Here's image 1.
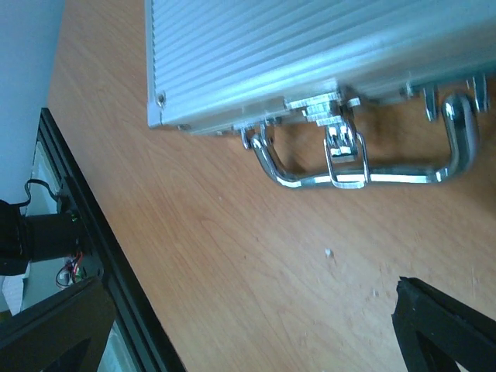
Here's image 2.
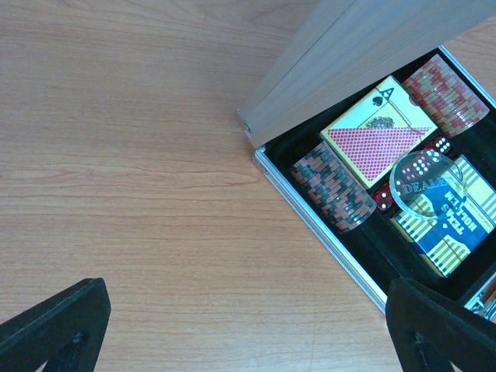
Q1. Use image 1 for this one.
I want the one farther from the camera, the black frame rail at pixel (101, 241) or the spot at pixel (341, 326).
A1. The black frame rail at pixel (101, 241)

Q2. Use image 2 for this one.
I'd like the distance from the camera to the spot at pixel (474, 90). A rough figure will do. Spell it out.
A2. Twenty-eight centimetres

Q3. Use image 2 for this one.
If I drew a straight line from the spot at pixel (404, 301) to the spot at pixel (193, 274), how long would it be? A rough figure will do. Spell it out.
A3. Twenty centimetres

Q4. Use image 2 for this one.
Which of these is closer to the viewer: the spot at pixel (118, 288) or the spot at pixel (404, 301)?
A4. The spot at pixel (404, 301)

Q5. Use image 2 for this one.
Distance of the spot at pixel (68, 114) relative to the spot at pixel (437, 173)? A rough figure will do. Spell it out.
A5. Thirty-three centimetres

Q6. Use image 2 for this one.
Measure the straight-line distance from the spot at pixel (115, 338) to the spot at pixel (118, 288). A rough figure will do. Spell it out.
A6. Four centimetres

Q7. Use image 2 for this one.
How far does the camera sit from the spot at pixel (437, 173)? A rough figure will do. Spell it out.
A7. Twenty-six centimetres

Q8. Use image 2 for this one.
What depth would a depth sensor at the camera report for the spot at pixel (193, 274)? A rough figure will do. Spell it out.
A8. Twenty-five centimetres

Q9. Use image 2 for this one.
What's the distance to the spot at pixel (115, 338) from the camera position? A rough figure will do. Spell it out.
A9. Twenty-four centimetres

